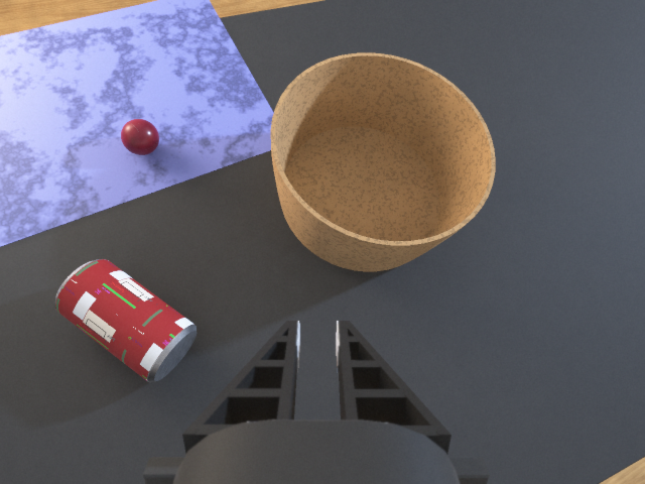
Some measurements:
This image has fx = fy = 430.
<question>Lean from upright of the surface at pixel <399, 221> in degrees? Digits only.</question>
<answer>90</answer>
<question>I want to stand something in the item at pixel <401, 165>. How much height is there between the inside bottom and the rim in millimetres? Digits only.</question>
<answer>111</answer>
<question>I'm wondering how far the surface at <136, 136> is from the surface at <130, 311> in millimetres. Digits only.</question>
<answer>215</answer>
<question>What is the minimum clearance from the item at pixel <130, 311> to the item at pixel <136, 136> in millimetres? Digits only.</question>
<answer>142</answer>
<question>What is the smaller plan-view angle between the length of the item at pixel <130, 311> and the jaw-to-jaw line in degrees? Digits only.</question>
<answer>34</answer>
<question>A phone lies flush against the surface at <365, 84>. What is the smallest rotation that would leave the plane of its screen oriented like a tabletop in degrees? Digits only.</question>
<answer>84</answer>
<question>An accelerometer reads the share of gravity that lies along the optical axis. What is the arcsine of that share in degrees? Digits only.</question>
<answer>66</answer>
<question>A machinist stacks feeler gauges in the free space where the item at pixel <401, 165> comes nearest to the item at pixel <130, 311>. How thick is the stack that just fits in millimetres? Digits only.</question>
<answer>146</answer>
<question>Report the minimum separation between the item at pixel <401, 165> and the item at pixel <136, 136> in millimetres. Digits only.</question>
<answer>147</answer>
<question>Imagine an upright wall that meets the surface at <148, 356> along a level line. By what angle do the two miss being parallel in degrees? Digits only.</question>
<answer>63</answer>
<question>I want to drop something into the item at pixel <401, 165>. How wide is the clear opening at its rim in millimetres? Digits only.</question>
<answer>230</answer>
